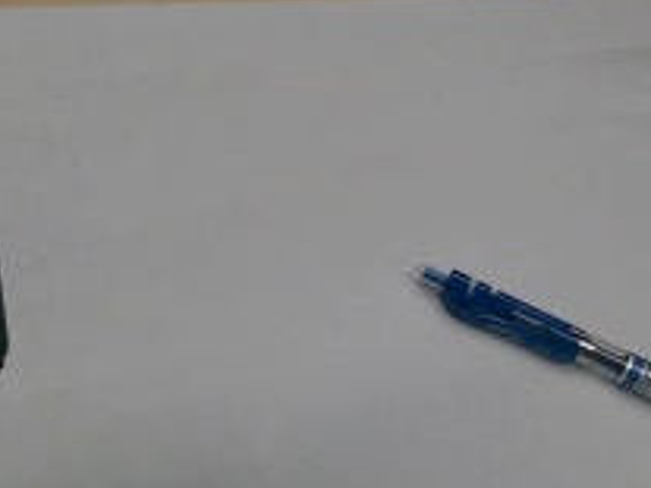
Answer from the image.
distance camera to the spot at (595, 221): 12.2 in
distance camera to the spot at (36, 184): 10.1 in
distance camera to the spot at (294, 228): 10.5 in
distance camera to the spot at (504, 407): 8.9 in
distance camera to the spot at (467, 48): 15.9 in
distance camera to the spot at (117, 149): 11.0 in
